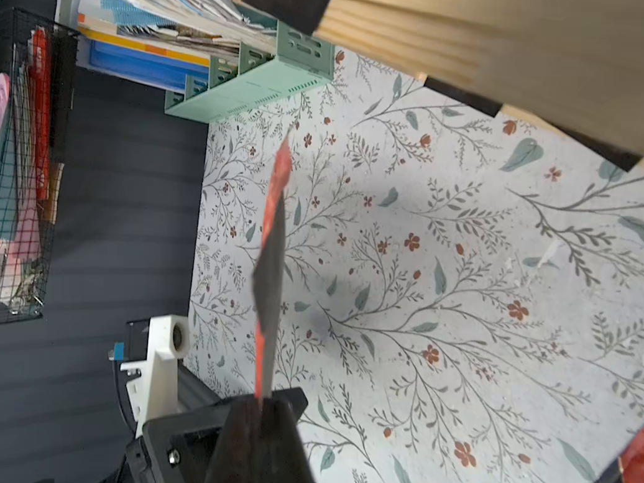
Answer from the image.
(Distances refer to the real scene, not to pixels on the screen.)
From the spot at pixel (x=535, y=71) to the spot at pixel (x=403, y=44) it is 0.055 metres.
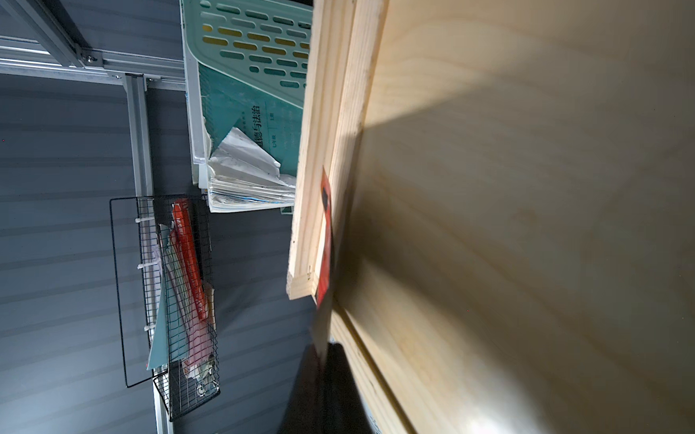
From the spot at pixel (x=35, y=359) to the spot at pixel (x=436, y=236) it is 0.744 metres.
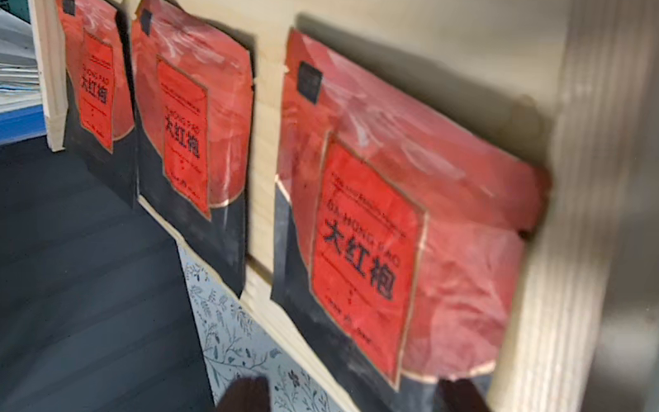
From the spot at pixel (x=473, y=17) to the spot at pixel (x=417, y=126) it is 0.024 metres.
